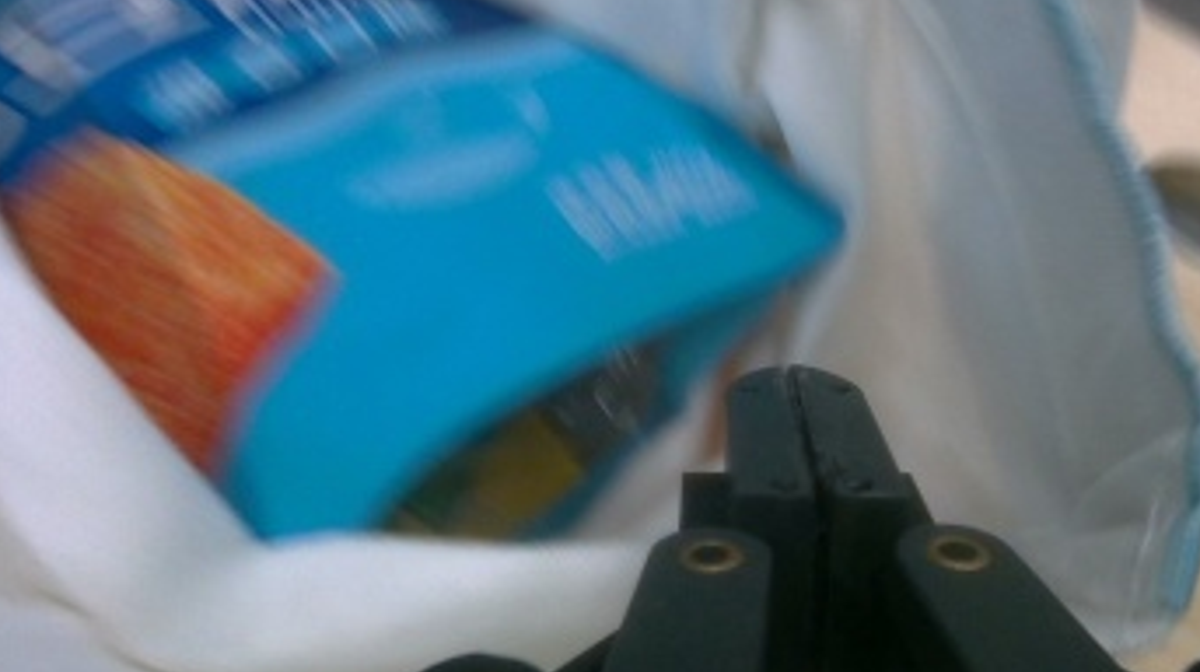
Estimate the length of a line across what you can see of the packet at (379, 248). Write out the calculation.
True size ≈ 14.4 cm
Edges: (22, 248), (830, 248)
Apparent size = 830 - 22 = 808 px
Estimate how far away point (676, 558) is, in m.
0.069
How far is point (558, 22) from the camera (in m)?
0.165
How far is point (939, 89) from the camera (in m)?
0.130
